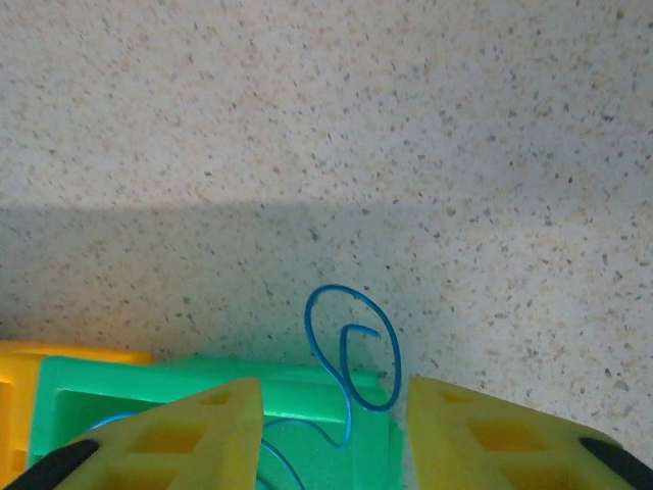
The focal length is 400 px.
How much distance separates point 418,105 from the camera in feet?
0.65

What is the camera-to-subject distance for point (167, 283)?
0.717 ft

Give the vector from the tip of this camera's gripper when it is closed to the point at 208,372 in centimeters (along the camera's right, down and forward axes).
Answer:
(-4.1, 0.6, 4.0)

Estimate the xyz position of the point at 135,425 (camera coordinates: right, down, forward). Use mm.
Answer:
(-34, 31, 69)

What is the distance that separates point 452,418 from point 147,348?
0.19m

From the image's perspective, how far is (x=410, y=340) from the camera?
7.37 inches

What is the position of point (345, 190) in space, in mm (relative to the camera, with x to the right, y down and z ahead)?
(9, -30, 203)

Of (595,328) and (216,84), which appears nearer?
(595,328)

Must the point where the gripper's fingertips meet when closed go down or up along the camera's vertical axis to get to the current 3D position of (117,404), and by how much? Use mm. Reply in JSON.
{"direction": "down", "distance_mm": 23}

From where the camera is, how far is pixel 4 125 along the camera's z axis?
0.846 feet

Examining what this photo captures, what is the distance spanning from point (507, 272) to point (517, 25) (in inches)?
4.76

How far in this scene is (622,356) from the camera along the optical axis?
0.17 metres

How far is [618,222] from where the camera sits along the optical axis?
17.4 cm

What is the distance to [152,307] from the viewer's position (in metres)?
0.22

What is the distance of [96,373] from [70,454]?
81 millimetres

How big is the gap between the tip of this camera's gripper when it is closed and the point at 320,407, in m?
0.03

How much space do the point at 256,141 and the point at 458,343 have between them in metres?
0.15

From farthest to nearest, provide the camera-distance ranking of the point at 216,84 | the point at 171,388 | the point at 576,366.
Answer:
1. the point at 216,84
2. the point at 576,366
3. the point at 171,388

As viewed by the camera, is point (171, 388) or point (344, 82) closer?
point (171, 388)

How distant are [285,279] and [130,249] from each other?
9.5 centimetres

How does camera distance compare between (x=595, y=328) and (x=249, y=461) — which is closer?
(x=249, y=461)

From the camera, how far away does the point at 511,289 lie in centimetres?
18.0

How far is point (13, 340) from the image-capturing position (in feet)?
0.74

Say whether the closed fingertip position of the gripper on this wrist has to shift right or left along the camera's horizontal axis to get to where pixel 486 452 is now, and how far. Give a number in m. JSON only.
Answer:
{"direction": "right", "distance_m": 0.023}

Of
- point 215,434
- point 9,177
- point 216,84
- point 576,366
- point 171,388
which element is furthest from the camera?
point 9,177

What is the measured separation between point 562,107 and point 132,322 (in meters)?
0.24

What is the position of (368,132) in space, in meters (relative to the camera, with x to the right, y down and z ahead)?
(0.021, -0.060, 0.203)
